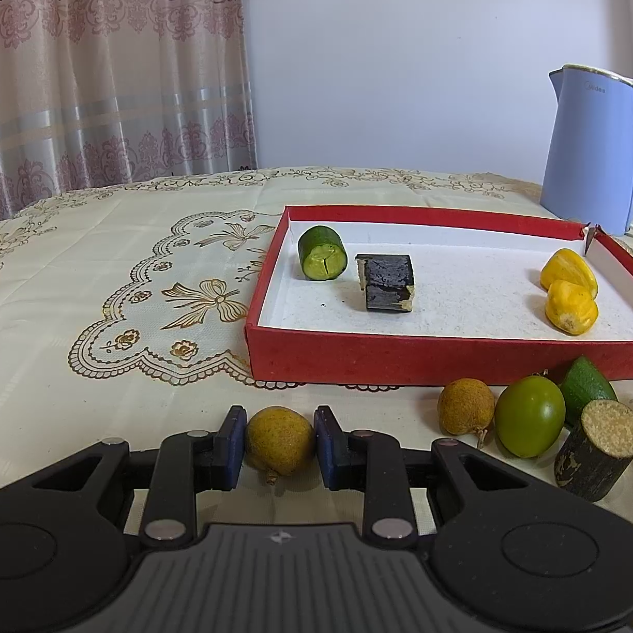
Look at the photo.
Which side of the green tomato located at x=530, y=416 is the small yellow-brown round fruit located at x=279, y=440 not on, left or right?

right

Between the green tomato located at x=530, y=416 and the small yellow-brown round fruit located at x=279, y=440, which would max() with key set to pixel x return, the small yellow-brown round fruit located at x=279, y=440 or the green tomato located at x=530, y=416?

the green tomato

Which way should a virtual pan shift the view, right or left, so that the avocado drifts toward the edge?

left

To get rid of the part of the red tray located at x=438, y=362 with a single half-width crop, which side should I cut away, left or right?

right

